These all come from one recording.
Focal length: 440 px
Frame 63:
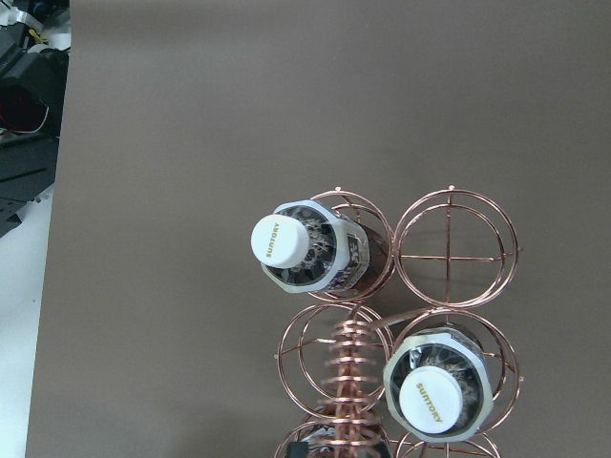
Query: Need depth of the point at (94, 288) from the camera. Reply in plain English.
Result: 50.3 centimetres, roughly.
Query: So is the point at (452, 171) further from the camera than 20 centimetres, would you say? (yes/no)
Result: Yes
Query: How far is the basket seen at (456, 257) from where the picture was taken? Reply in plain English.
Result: Close to 45.5 centimetres.
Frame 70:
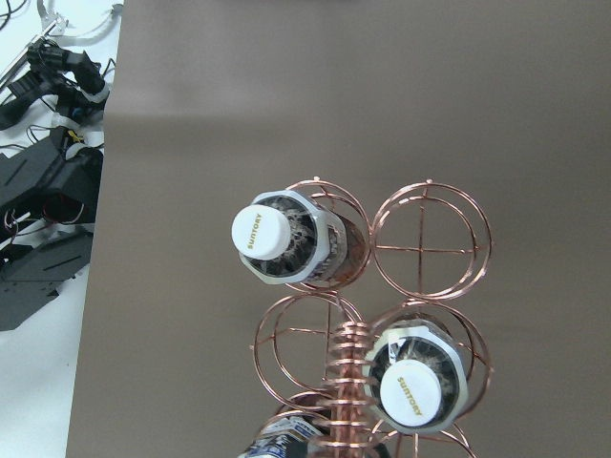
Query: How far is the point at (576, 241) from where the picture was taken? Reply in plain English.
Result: 51.6 centimetres.
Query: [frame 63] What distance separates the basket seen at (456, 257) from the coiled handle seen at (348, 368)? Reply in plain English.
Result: 18.8 centimetres or so.
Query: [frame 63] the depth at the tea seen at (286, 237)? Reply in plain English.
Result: I'd estimate 28.5 centimetres.
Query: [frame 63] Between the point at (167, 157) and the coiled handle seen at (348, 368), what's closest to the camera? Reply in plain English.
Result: The coiled handle seen at (348, 368) is closer.
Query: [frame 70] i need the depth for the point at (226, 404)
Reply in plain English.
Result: The camera is 56.6 centimetres from the point at (226, 404).
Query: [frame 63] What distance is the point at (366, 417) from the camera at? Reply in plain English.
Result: About 31.3 centimetres from the camera.
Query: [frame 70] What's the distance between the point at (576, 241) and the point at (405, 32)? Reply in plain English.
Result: My estimate is 33.4 centimetres.
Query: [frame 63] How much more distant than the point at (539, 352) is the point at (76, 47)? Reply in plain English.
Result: The point at (76, 47) is 8.6 centimetres farther back.
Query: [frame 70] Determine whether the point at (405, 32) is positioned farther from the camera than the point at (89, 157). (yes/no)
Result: No
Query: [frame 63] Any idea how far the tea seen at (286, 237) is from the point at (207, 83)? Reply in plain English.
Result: They're about 29.4 centimetres apart.
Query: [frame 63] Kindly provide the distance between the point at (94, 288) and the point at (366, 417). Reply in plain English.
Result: They're about 34.7 centimetres apart.
